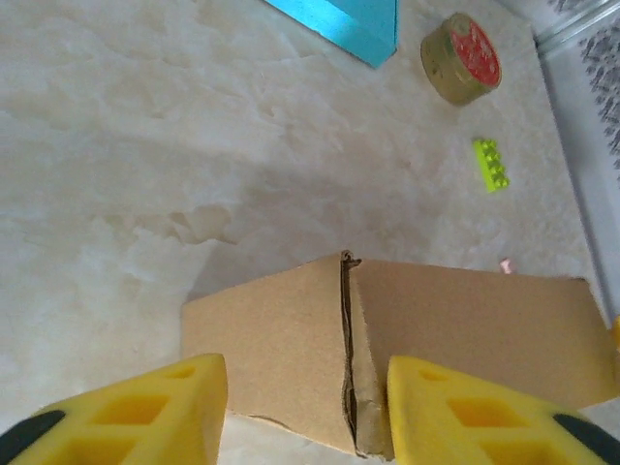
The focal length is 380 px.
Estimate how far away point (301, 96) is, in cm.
32.1
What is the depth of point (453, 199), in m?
0.40
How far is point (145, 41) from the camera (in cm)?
25.5
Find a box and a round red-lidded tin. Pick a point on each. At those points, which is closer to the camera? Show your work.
Box: pixel (308, 334), depth ~ 11.9 cm
Round red-lidded tin: pixel (459, 55), depth ~ 41.0 cm
Compare the depths: 11.9 < 41.0
Closer to the camera: box
